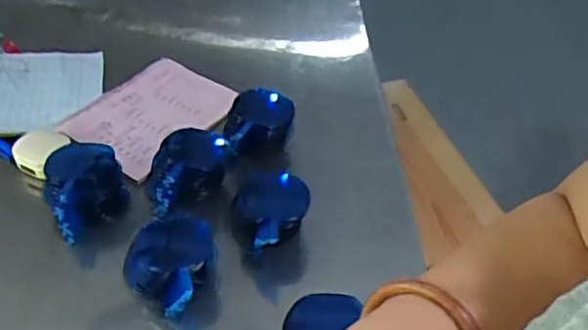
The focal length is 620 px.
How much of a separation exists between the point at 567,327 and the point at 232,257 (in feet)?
1.38

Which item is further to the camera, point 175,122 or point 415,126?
point 415,126

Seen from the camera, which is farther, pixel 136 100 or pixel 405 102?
pixel 405 102

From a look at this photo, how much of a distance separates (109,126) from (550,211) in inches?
19.66

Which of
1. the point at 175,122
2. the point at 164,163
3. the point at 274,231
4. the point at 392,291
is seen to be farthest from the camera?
the point at 175,122

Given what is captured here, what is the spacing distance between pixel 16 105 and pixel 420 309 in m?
0.57

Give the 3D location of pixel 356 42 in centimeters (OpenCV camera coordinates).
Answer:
(17.9, -35.5, 180.6)

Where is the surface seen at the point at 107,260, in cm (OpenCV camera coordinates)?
(-18.1, 9.3, 60.7)

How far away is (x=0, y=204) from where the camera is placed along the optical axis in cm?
63.5

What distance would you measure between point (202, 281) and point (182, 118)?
24.4cm

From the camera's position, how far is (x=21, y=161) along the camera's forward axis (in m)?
0.65

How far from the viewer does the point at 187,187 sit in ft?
2.04

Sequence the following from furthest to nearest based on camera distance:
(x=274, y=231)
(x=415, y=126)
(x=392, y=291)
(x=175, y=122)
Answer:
(x=415, y=126)
(x=175, y=122)
(x=274, y=231)
(x=392, y=291)

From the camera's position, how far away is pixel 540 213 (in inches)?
14.75

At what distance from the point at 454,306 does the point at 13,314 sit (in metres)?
0.40

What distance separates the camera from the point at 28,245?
23.79 inches

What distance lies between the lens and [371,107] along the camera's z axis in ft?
2.43

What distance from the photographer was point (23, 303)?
21.76 inches

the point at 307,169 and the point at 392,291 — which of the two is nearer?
the point at 392,291

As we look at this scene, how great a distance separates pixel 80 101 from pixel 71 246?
22.0cm

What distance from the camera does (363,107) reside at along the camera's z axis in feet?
2.43

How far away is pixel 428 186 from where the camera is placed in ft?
2.79

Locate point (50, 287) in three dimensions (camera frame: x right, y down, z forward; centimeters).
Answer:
(-22.3, 11.2, 57.0)
